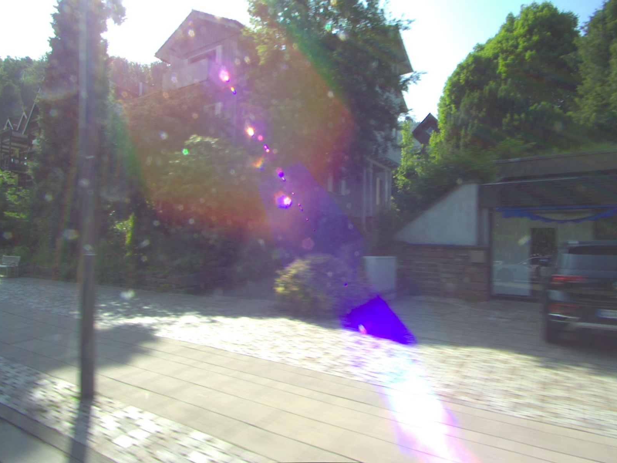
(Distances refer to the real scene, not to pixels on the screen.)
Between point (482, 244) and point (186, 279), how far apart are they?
328 inches

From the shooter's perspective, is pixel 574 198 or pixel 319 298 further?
pixel 574 198

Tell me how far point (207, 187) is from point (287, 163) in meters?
3.73

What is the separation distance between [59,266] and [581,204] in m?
17.0

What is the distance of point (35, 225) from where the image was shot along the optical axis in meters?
18.2

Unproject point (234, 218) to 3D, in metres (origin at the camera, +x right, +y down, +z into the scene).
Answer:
(-2.31, -0.40, 11.92)

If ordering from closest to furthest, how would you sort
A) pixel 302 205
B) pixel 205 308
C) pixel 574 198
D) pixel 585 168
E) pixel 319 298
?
pixel 319 298, pixel 205 308, pixel 574 198, pixel 585 168, pixel 302 205

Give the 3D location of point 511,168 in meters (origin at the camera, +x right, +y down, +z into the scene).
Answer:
(7.01, -2.08, 12.92)

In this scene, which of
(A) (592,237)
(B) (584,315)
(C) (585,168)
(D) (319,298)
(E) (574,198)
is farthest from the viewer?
(C) (585,168)

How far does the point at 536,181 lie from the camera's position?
1123cm

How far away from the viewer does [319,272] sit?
7664 mm

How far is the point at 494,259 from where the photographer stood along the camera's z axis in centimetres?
1094

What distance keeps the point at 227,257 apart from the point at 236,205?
157 centimetres

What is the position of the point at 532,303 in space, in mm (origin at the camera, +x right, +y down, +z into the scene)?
(5886, 1817, 9771)

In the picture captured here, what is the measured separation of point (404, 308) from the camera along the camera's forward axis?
8.64m

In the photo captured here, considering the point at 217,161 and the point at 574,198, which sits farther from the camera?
the point at 217,161

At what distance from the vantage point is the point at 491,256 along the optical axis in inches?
406

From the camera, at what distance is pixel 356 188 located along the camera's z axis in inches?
946

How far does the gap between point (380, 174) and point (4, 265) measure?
66.8 ft

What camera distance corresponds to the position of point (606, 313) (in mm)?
4875

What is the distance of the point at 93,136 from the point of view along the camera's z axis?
3813 mm

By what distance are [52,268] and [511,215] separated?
628 inches

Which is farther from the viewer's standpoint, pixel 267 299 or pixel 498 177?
pixel 498 177
